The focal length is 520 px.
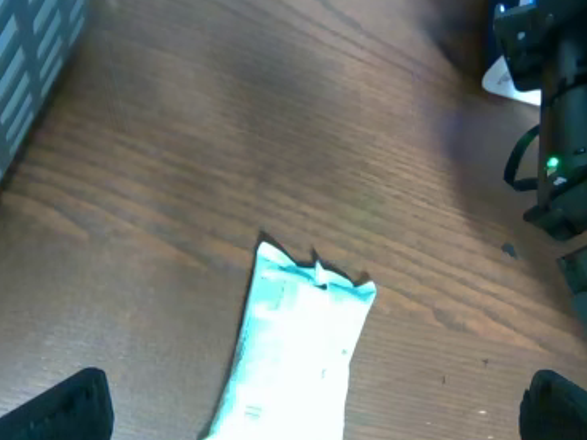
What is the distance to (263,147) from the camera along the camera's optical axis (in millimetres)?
371

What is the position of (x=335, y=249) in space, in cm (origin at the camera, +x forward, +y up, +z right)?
(36.8, -2.1, 3.0)

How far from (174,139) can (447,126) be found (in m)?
0.219

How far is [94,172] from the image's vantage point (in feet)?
1.098

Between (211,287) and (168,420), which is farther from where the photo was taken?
(211,287)

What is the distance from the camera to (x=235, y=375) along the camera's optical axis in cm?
31.4

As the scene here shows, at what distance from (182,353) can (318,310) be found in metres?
0.088

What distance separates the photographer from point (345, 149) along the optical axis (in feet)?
1.278

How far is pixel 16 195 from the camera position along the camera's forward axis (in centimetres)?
31.9

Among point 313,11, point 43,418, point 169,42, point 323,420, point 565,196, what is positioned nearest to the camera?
point 43,418

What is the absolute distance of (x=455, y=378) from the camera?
1.211ft

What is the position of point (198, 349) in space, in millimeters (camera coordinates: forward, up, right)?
(326, -81, -59)

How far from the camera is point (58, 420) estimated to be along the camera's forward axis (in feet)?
0.266

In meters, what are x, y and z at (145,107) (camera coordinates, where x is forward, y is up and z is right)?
(0.355, 0.076, -0.100)

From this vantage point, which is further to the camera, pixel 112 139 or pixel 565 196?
pixel 112 139

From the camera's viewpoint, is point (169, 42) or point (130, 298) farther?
point (169, 42)

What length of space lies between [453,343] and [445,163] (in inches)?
5.54

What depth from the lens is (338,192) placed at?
1.244 feet

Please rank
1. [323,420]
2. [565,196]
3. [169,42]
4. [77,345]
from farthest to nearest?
[169,42]
[323,420]
[77,345]
[565,196]

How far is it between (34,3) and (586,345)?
1.433 feet

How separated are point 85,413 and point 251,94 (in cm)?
31.4

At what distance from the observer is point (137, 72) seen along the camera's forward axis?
359mm

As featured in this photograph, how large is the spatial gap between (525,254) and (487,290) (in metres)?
0.051
